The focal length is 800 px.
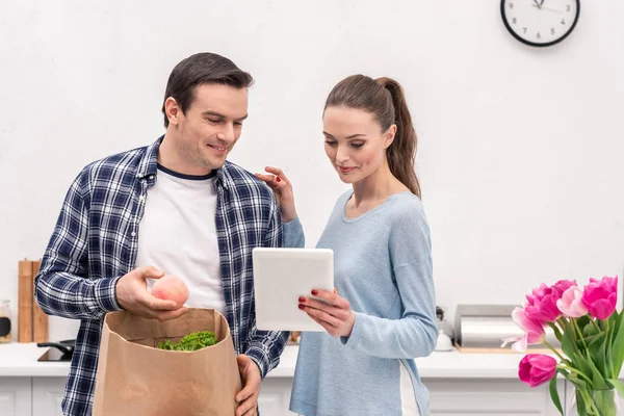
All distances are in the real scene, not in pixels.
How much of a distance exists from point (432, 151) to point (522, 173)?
0.36 m

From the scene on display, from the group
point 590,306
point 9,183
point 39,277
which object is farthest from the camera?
point 9,183

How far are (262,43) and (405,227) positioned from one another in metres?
1.62

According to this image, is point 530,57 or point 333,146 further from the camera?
point 530,57

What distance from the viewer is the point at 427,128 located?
311 cm

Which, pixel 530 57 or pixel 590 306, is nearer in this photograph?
pixel 590 306

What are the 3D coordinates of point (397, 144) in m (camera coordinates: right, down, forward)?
(0.20, -0.15, 1.83)

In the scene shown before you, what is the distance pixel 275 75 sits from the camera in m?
3.07

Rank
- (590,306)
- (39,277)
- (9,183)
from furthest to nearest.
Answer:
(9,183) > (39,277) > (590,306)

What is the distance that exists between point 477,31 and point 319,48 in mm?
611

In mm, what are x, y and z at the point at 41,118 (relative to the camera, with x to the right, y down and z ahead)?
(-1024, -340, 3035)

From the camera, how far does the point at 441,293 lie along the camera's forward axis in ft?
10.2

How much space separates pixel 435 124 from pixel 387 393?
1.65 metres

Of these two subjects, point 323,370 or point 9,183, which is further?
point 9,183

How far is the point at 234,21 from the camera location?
305 cm

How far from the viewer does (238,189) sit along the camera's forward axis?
176 centimetres

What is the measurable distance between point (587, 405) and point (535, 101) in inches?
75.7

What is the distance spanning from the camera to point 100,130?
3.04 m

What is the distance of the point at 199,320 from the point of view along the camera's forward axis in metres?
1.49

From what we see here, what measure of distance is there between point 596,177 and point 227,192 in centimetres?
189

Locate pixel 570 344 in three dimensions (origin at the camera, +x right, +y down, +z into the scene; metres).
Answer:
(0.46, 0.24, 1.42)

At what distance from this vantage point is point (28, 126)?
3.03 metres

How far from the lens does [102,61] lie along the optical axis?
3.03 metres
